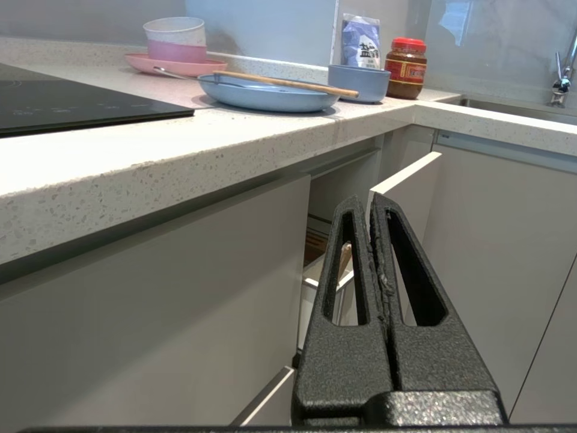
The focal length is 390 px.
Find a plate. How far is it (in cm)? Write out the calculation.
Pixel: (263, 97)
Edges: (201, 86), (327, 107)
Apparent size = sqrt((327 - 201)**2 + (107 - 86)**2) = 128 px
True size ~ 16.0 cm
Distance from the camera = focal length * true size / apparent size = 390 * 16.0 / 128 = 48.8 cm
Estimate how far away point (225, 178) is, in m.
0.350
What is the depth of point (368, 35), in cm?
80.1
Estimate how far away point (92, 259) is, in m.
0.282
